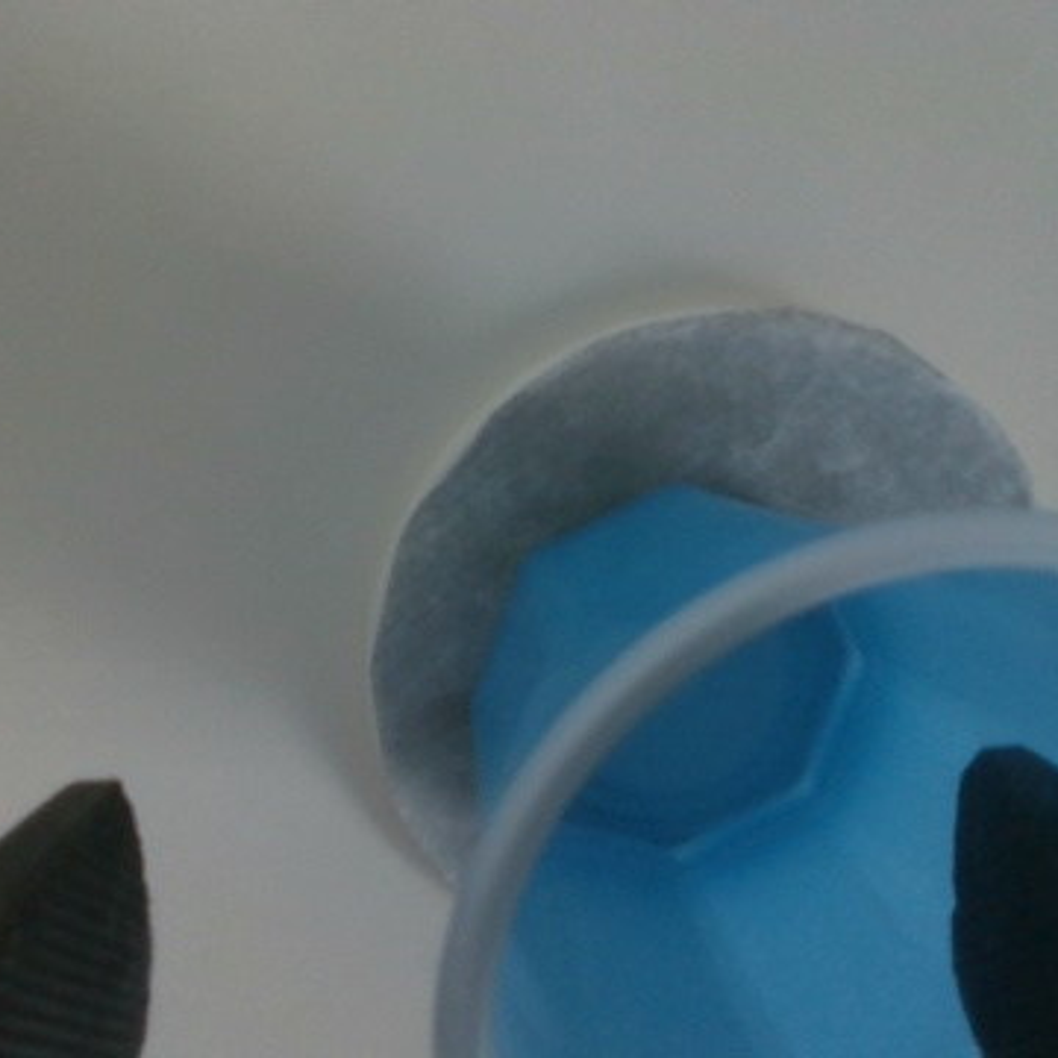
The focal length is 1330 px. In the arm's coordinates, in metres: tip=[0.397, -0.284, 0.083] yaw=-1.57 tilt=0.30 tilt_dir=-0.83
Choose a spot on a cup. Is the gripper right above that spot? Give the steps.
Cup: at (695, 677)
Where the gripper would land: (466, 725)
Error right in the picture ≈ 0.029 m
Error up in the picture ≈ 0.004 m
Picture right, in the arm's axes = (cos(yaw), sin(yaw)) = (cos(-1.57), sin(-1.57)) = (0.001, -1.000)
Picture up, in the arm's axes = (-sin(yaw), cos(yaw)) = (1.000, 0.001)
Move = error right × picture right + error up × picture up = 0.029 × (0.001, -1.000) + 0.004 × (1.000, 0.001) = (0.004, -0.029) m
New position = tip + move = (0.397, -0.284) + (0.004, -0.029) = (0.401, -0.313) m
Distance to move = √(0.004² + (-0.029)²) = 0.029 m
Lined up (within 0.02 m)? 0.029 ≥ 0.02, so no
